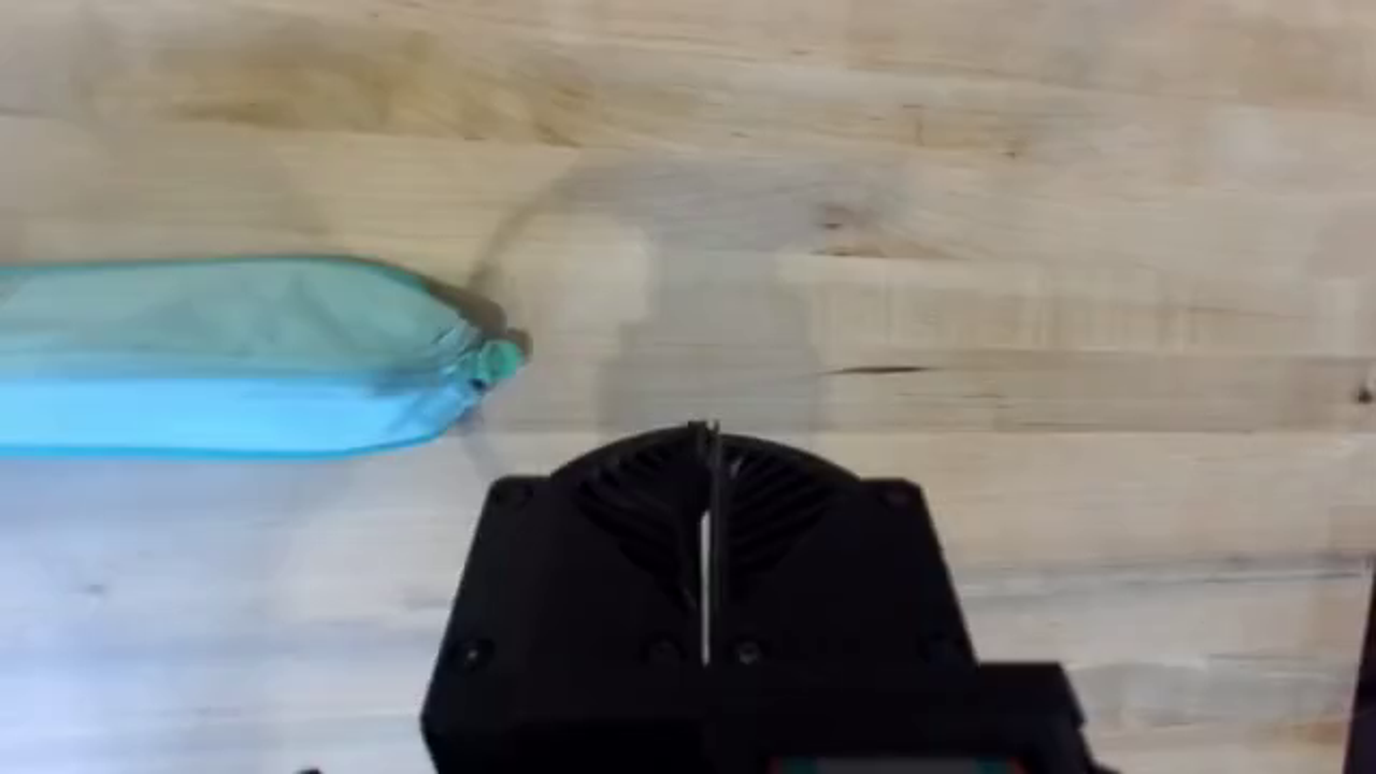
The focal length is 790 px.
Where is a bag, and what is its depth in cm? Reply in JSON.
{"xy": [231, 355], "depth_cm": 27.2}
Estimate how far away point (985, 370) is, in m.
0.427
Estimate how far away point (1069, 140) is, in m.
0.417
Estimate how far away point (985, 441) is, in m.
0.433
